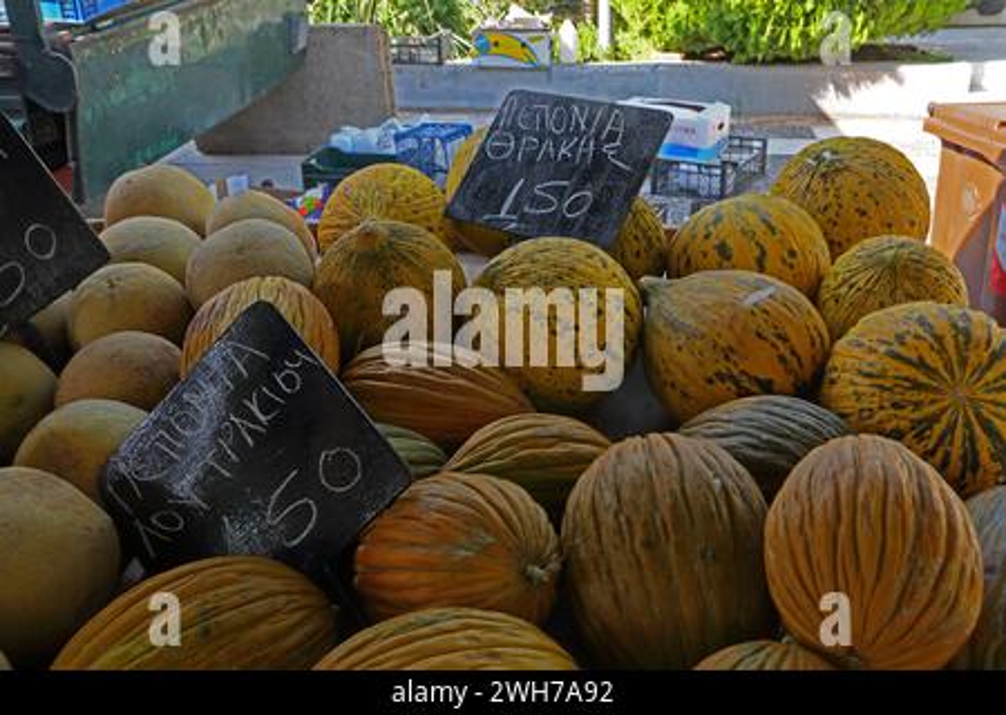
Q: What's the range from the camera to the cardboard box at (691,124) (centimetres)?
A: The cardboard box at (691,124) sits about 461.7 centimetres away.
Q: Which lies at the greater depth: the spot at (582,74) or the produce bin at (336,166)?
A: The farther one is the spot at (582,74).
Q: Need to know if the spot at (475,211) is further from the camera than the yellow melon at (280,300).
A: yes
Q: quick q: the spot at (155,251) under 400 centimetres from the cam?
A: yes
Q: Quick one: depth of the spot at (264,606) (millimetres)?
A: 1675 millimetres.
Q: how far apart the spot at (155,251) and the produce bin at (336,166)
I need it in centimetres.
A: Just about 185.5 centimetres.
